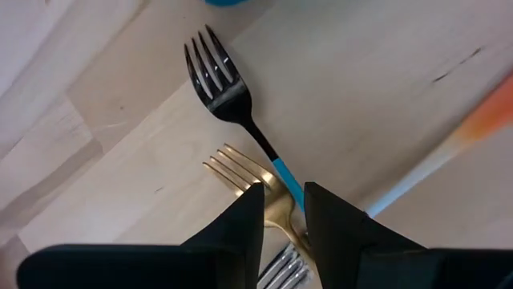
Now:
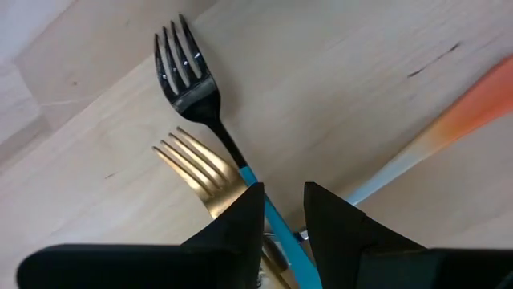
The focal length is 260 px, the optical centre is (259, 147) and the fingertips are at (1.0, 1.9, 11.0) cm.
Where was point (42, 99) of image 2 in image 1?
[93, 124]
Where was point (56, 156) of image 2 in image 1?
[109, 175]
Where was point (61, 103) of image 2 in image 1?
[111, 127]
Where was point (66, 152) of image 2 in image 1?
[117, 171]
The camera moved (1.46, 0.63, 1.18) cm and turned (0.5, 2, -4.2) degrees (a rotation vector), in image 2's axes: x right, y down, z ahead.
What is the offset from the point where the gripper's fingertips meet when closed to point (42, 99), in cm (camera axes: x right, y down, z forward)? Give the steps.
Match in image 1: (93, 124)
Lens distortion: small
Corrected for the turn = (93, 124) rotated by (-0.5, -2, 4.2) degrees = (82, 113)
Disparity in x = 82 - 42 = 40 px
Pixels from centre = 82 - 259 = -177 px
Depth = (focal length * move right - pixels from centre * move ahead) / disparity = (260 * 1.46 - (-177) * 1.18) / 40 = (379.6 - (-208.86)) / 40 = 588.46 / 40 = 14.7 cm
Right of the camera = (x - centre x) * depth / focal length = (42 - 259) * 14.7 / 260 = -12.3 cm
Down from the camera = (y - centre y) * depth / focal length = (99 - 147) * 14.7 / 260 = -2.7 cm
From the fingertips = (right, down, depth) - fingertips = (-12.3, -2.7, 14.7) - (1.0, 1.9, 11.0) = (-13.3, -4.6, 3.7) cm
If I closed now, would that point be between the fingertips? no
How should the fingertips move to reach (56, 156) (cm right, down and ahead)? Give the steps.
Match in image 1: (109, 175)
Lens distortion: small
Corrected for the turn = (109, 175) rotated by (-0.5, -2, 4.2) degrees = (95, 166)
Disparity in x = 95 - 56 = 39 px
Pixels from centre = 95 - 259 = -164 px
Depth = (focal length * move right - pixels from centre * move ahead) / disparity = (260 * 1.46 - (-164) * 1.18) / 39 = (379.6 - (-193.52)) / 39 = 573.12 / 39 = 14.7 cm
Right of the camera: about -11.6 cm
Down from the camera: about 0.6 cm
From the fingertips = (right, down, depth) - fingertips = (-11.6, 0.6, 14.7) - (1.0, 1.9, 11.0) = (-12.6, -1.3, 3.7) cm
If I closed now, would that point be between the fingertips? no
